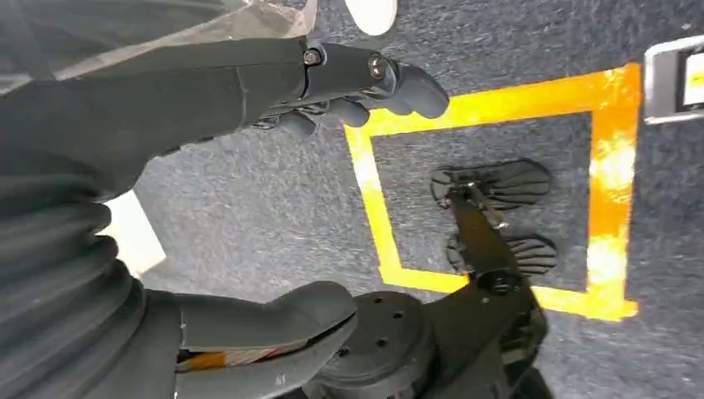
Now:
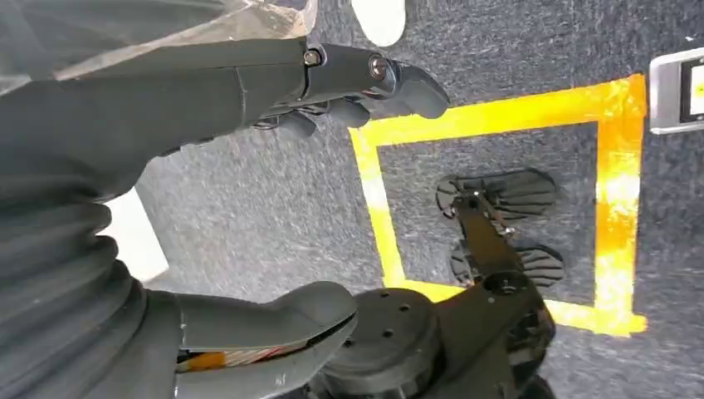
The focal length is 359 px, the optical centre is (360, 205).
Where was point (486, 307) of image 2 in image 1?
[480, 308]
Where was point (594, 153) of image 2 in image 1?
[588, 142]
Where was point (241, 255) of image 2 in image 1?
[237, 245]
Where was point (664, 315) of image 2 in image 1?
[655, 300]
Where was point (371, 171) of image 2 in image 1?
[365, 162]
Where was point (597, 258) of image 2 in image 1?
[590, 246]
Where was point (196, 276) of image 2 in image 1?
[193, 266]
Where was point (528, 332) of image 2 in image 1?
[521, 332]
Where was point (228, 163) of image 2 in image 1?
[221, 154]
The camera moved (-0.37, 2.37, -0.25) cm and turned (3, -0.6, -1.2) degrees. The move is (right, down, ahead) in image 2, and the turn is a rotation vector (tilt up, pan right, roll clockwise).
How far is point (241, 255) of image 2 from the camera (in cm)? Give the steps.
Same point in image 1: (237, 245)
Lens distortion: small
Corrected for the turn = (237, 245) rotated by (-3, 0.6, 1.2) degrees = (239, 261)
Parallax in y = 261 - 255 = 6 px, too small to triangulate
Depth by eye ≈ 137.6 cm
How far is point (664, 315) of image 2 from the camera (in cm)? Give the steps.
Same point in image 1: (655, 300)
Lens distortion: small
Corrected for the turn = (655, 300) rotated by (-3, 0.6, 1.2) degrees = (664, 328)
Parallax in y = 328 - 315 = 13 px
Pixels from centre = 328 - 205 = 123 px
Depth = (focal length × move down - pixels from centre × move ahead) / parallax = (359 × 2.37 - 123 × (-0.25)) / 13 = (850.83 - (-30.75)) / 13 = 881.58 / 13 = 67.8 cm
